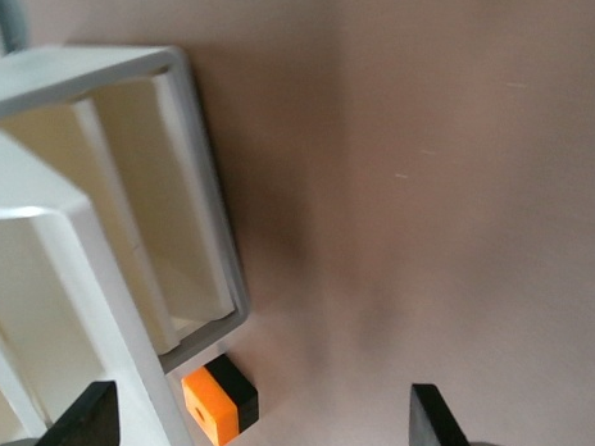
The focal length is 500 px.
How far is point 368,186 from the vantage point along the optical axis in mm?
302

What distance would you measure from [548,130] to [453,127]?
0.046 m

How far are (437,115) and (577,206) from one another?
0.248 feet

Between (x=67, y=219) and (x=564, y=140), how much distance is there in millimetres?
225

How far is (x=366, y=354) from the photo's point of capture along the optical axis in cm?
38.2

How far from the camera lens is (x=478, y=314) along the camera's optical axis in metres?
0.274

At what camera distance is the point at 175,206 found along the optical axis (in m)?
0.493

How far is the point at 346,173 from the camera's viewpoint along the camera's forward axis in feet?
1.027

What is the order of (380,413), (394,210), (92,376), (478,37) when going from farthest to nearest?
1. (380,413)
2. (92,376)
3. (394,210)
4. (478,37)

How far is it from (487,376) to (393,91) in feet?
0.564

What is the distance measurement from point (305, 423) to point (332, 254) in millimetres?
257

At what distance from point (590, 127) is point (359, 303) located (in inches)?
8.13

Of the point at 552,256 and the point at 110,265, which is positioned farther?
the point at 110,265

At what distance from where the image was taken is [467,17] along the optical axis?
209 mm

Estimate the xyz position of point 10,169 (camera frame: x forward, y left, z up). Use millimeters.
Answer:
(273, 159, 30)

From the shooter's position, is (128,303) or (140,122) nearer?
(128,303)

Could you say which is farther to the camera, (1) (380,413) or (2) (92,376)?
(1) (380,413)

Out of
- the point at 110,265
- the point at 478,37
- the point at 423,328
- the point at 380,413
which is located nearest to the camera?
the point at 478,37

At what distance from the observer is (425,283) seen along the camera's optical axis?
29.8cm

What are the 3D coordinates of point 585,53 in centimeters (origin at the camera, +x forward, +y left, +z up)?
(18.0, -10.5, 6.2)

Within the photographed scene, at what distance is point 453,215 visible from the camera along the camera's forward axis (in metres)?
0.259

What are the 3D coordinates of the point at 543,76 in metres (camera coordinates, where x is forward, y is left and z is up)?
(0.195, -0.097, 0.058)

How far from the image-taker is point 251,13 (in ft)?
1.052
